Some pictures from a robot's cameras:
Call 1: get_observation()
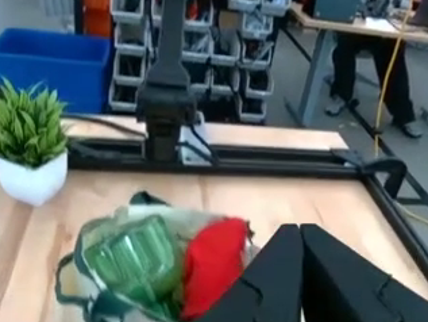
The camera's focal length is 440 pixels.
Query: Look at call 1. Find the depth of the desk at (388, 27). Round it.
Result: ~2.2 m
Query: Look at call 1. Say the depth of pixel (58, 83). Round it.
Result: ~2.2 m
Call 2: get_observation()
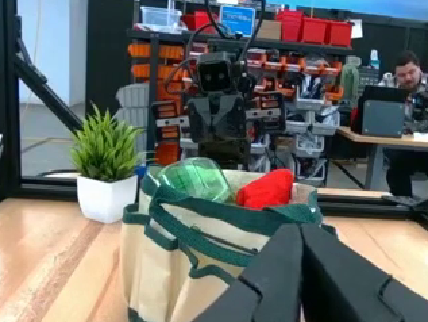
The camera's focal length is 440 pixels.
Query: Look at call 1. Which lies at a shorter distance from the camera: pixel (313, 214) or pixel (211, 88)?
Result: pixel (313, 214)
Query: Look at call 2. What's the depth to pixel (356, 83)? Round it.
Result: ~2.4 m
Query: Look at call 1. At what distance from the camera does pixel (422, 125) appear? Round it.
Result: ~3.2 m
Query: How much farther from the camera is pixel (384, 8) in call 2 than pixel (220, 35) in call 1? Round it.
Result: 2.8 m
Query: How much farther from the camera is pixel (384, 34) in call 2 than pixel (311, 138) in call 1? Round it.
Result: 3.9 m
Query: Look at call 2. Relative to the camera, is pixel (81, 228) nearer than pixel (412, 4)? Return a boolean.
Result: true
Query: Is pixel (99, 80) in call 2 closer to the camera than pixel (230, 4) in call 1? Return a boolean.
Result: false
